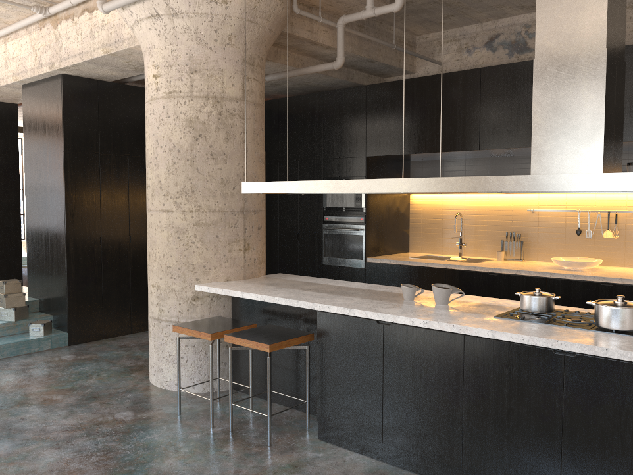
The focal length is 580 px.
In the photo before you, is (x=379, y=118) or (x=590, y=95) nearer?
(x=590, y=95)

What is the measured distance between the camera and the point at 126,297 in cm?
711

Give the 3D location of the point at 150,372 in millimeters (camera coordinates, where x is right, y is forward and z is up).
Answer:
(-1502, 5302, -1223)

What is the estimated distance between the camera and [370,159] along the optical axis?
23.2 ft

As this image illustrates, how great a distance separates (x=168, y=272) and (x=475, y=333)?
9.22 feet

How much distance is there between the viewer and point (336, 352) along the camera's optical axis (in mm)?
3868

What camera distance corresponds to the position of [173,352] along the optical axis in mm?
5032

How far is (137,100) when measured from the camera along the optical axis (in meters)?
7.11

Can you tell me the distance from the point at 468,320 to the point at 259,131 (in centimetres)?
270

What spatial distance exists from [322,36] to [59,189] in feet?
11.0

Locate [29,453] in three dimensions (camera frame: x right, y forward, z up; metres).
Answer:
(-1.87, 3.82, -1.40)

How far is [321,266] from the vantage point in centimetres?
754

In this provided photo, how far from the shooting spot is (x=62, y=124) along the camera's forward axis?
21.1 feet

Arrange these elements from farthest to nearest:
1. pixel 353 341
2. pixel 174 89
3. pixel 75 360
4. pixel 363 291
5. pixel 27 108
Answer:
pixel 27 108 → pixel 75 360 → pixel 174 89 → pixel 363 291 → pixel 353 341

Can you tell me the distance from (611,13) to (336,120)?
175 inches

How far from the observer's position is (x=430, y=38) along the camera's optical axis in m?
7.50

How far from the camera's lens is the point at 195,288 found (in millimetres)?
4819

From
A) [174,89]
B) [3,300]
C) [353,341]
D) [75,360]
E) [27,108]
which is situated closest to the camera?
[353,341]

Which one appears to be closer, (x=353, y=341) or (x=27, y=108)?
(x=353, y=341)

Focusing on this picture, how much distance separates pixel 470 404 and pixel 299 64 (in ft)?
15.2

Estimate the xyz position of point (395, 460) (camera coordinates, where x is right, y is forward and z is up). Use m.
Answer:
(0.49, 3.62, -1.38)

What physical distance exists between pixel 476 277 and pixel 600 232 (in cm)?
146

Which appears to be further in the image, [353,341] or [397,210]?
[397,210]
